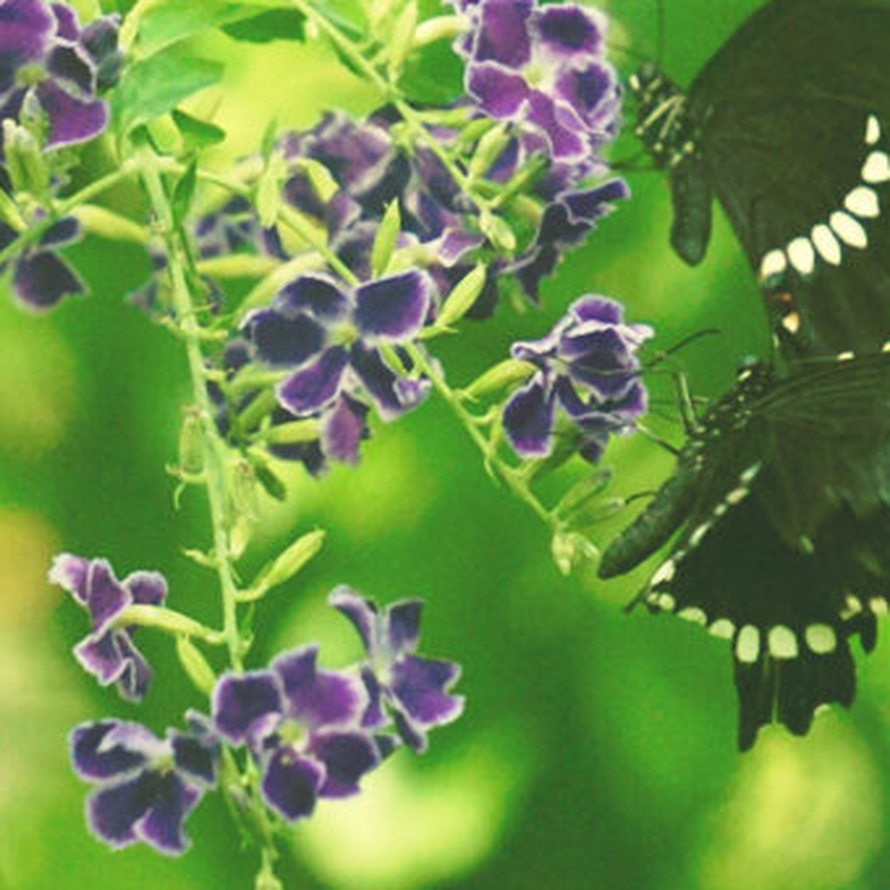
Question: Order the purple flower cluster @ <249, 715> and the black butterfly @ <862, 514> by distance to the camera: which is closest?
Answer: The purple flower cluster sits closer.

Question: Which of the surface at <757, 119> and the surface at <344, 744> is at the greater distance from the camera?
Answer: It's the surface at <757, 119>.

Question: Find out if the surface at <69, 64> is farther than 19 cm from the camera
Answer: Yes

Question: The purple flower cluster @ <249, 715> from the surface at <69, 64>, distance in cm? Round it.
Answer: Roughly 6 cm.

